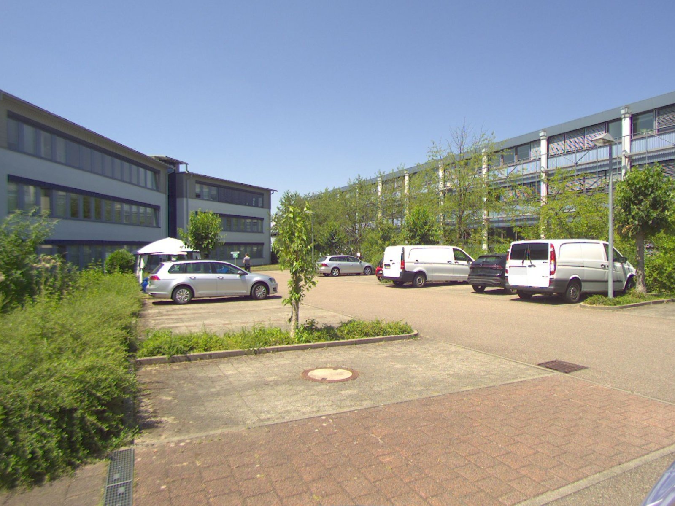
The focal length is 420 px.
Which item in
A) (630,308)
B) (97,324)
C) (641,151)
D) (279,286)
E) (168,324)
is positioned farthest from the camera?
(641,151)

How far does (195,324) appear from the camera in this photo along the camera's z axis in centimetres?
961

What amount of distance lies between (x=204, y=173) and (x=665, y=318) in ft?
142

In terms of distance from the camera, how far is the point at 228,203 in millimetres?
49890

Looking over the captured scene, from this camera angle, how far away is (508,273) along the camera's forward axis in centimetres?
1322

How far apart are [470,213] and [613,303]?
2138cm

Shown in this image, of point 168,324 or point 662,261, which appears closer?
point 168,324

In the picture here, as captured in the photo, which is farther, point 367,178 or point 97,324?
point 367,178

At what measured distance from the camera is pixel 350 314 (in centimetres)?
1111

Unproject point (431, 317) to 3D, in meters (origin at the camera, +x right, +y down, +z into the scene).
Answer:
(2.30, 1.52, 10.11)

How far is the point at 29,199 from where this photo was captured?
24070mm

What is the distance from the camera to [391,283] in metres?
20.6

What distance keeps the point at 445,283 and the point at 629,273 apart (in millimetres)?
8101

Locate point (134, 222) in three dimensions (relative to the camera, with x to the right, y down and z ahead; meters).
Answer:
(-16.93, -2.52, 35.82)

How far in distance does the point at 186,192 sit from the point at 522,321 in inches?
1596

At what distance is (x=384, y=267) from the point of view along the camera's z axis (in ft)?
64.9

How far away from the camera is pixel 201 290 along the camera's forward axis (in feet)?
47.6

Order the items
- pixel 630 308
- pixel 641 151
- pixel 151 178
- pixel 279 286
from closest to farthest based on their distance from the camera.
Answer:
pixel 630 308 < pixel 279 286 < pixel 641 151 < pixel 151 178

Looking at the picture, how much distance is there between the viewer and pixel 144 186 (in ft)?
120

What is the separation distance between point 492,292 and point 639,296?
4593mm

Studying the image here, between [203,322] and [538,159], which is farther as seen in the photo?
[538,159]

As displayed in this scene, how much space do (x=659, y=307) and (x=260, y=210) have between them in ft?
161

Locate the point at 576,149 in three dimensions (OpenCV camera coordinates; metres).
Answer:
(16.91, -7.06, 28.76)
